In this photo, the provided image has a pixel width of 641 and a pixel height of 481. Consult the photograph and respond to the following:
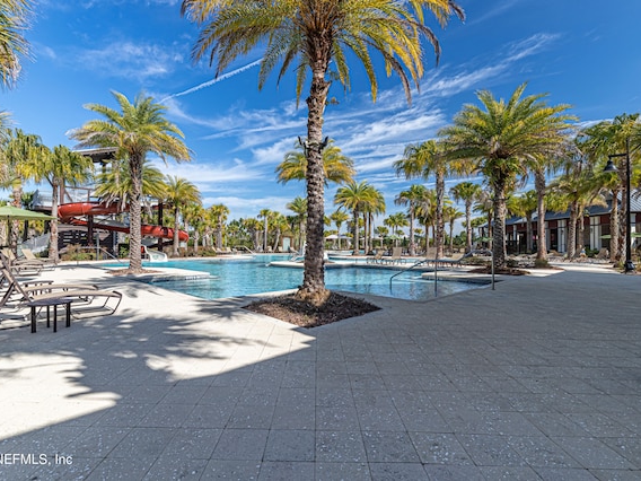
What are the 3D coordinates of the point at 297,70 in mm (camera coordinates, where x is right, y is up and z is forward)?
(-754, 5391, 10200)

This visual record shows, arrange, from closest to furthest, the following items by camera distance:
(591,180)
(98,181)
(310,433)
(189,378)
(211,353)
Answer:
(310,433), (189,378), (211,353), (591,180), (98,181)

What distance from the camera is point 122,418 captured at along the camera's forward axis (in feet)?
8.63

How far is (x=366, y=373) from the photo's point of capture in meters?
3.66

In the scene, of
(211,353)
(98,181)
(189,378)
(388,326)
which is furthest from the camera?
(98,181)

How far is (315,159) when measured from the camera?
23.9 feet

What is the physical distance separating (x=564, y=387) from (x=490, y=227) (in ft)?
126

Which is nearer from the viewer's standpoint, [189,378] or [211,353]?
[189,378]

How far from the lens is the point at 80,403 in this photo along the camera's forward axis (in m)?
2.85

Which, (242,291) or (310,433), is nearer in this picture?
(310,433)

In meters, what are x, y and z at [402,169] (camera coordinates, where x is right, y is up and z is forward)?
(6.80, 5.91, 27.23)

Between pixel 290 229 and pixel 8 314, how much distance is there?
58.5m

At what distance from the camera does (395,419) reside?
270cm

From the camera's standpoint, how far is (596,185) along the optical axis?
22.0m

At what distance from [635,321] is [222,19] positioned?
10.6 m

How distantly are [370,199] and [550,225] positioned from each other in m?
23.0

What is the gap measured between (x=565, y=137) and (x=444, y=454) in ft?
55.6

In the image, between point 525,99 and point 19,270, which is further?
point 525,99

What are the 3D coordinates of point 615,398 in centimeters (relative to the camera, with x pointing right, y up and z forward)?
(282, -151, 318)

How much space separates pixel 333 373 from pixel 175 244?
1118 inches

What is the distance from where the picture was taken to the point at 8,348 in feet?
14.0

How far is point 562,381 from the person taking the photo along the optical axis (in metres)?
3.55

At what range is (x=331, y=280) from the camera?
14.9 m
